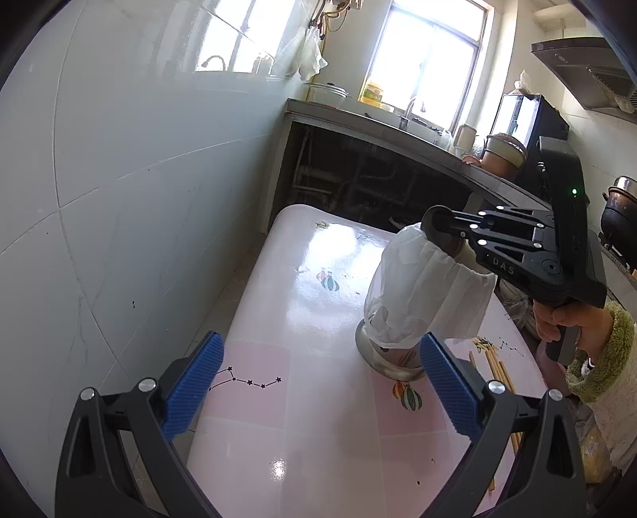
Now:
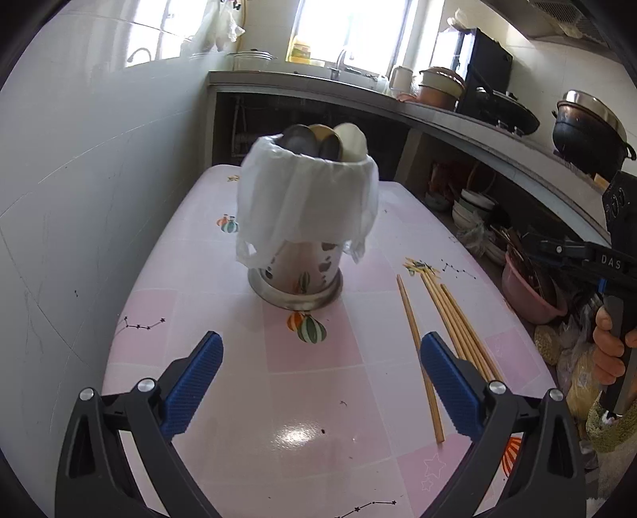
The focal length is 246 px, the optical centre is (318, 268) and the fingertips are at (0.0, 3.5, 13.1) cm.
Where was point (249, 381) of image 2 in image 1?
[365, 442]
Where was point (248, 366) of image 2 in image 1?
[364, 429]
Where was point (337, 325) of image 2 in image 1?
[429, 396]
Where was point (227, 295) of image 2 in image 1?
[339, 359]
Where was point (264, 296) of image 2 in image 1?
[373, 365]
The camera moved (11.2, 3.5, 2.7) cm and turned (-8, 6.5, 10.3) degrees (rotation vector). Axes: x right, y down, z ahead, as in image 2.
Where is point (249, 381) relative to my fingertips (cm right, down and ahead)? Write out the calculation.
Match in image 1: (365, 442)
Lens distortion: too large to triangulate
Depth ≈ 19.5 cm
Right of the camera ≈ -6.1 cm
Down from the camera ≈ 9.9 cm
Offset = (right, down, depth) - fingertips = (-6.1, 9.9, 19.5) - (0.0, 3.5, 13.1) = (-6.1, 6.4, 6.4) cm
Between the fingers? no
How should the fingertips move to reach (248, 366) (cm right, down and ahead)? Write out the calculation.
Match in image 1: (364, 429)
Lens distortion: too large to triangulate
Depth ≈ 20.6 cm
Right of the camera ≈ -6.4 cm
Down from the camera ≈ 8.9 cm
Offset = (right, down, depth) - fingertips = (-6.4, 8.9, 20.6) - (0.0, 3.5, 13.1) = (-6.4, 5.4, 7.5) cm
Between the fingers? no
